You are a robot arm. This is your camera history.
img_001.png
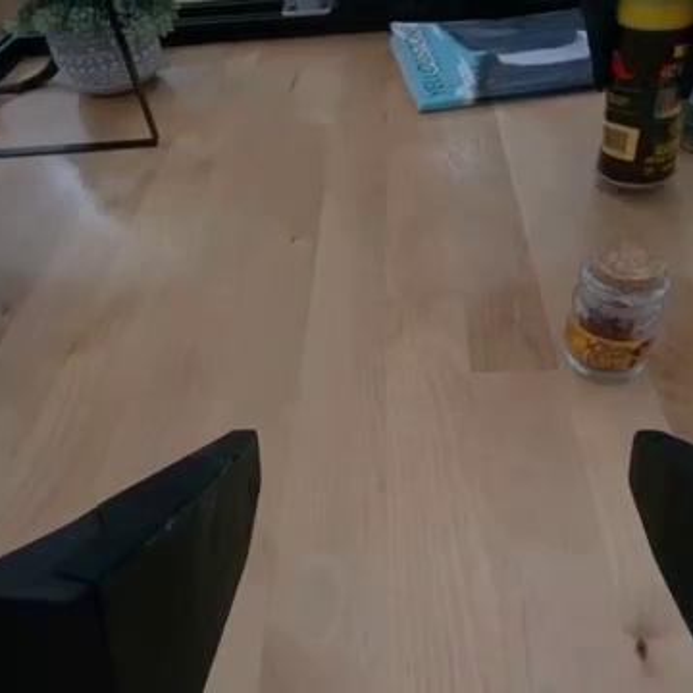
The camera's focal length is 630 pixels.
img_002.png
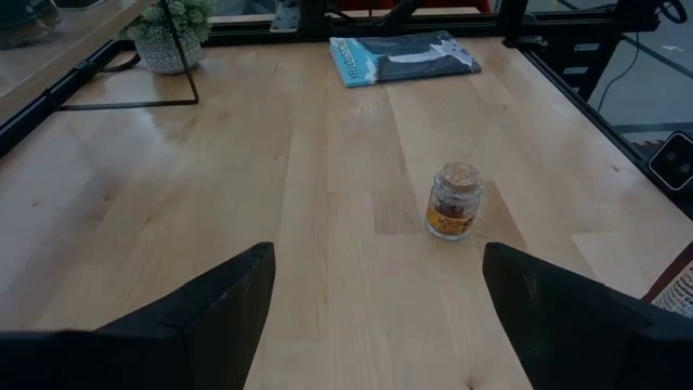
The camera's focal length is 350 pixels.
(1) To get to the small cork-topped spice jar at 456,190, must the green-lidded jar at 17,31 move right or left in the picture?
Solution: Right
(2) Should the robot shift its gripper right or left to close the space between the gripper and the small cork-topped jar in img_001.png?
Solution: Right
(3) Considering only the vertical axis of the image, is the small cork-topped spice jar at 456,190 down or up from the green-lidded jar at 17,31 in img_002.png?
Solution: Down
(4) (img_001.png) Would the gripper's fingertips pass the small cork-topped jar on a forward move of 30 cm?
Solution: Yep
